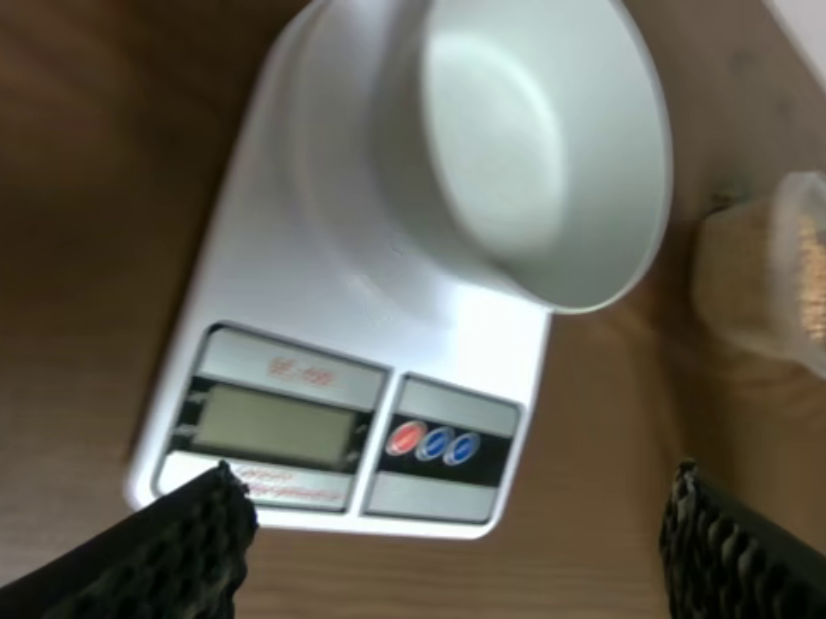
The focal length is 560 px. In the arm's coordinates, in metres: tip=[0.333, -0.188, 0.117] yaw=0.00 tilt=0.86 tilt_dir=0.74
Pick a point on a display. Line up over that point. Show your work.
Display: pixel (257, 422)
Going straight down, the gripper lands at: (236, 434)
Gap right in the picture ≈ 0.007 m
Gap up in the picture ≈ 0.004 m
Picture right, in the arm's axes = (cos(yaw), sin(yaw)) = (cos(0.00), sin(0.00)) = (1.000, 0.000)
Picture up, in the arm's axes = (-sin(yaw), cos(yaw)) = (0.000, 1.000)
Move = gap right * picture right + gap up * picture up = 0.007 * (1.000, 0.000) + 0.004 * (0.000, 1.000) = (0.007, 0.004) m
Goal = tip + move = (0.333, -0.188) + (0.007, 0.004) = (0.340, -0.184) m
Distance to move = sqrt(0.007^2 + 0.004^2) = 0.008 m
Lined up before moving (within 0.02 m)? 0.008 < 0.02, so yes
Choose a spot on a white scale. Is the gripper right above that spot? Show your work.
White scale: pixel (348, 384)
Going straight down, the gripper lands at: (236, 434)
Gap right in the picture ≈ 0.038 m
Gap up in the picture ≈ 0.015 m
Picture right, in the arm's axes = (cos(yaw), sin(yaw)) = (cos(0.00), sin(0.00)) = (1.000, 0.000)
Picture up, in the arm's axes = (-sin(yaw), cos(yaw)) = (0.000, 1.000)
Move = gap right * picture right + gap up * picture up = 0.038 * (1.000, 0.000) + 0.015 * (0.000, 1.000) = (0.038, 0.015) m
Goal = tip + move = (0.333, -0.188) + (0.038, 0.015) = (0.371, -0.173) m
Distance to move = sqrt(0.038^2 + 0.015^2) = 0.041 m
Lined up (within 0.02 m)? 0.041 >= 0.02, so no
